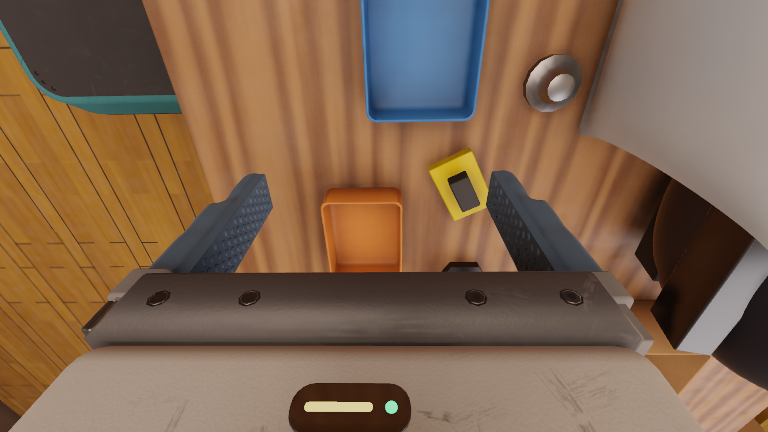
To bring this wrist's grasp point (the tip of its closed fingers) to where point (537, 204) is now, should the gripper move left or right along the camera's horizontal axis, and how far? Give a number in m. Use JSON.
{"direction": "right", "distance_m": 0.064}

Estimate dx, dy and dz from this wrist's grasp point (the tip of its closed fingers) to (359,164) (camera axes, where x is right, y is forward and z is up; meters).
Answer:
(-0.025, 0.199, 0.045)

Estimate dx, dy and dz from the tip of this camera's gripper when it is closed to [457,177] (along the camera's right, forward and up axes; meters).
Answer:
(0.082, 0.182, 0.028)

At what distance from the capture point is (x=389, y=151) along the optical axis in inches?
13.91

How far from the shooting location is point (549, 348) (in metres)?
0.060

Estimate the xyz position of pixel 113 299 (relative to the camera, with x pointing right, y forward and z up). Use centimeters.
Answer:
(-7.4, 8.7, -2.3)

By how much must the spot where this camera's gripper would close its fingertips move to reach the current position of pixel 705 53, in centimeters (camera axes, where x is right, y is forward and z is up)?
(18.3, 1.7, 7.8)

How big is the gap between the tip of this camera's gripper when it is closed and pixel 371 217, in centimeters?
23.5

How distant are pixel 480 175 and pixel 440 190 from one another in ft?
0.151

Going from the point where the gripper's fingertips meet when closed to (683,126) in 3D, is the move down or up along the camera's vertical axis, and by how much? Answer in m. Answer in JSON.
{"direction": "up", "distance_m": 0.042}

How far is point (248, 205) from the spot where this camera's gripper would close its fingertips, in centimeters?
6.1

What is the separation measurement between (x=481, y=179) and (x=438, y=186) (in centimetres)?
4.7

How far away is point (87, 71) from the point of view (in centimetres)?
61.6

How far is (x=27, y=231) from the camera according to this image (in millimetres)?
1165

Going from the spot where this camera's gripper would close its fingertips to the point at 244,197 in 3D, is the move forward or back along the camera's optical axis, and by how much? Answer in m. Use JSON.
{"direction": "back", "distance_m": 0.025}

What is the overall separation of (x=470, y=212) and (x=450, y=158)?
2.83 inches

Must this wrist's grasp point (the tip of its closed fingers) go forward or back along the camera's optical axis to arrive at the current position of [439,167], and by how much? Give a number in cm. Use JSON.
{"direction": "forward", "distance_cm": 18.4}

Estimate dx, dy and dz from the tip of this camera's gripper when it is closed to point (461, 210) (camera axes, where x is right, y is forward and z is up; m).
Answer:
(0.090, 0.196, -0.007)

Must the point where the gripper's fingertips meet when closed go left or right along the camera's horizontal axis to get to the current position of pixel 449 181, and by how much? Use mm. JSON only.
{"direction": "right", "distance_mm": 74}

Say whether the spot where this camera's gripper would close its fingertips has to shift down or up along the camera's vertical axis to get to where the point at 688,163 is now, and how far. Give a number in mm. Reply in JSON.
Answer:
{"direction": "up", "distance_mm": 20}
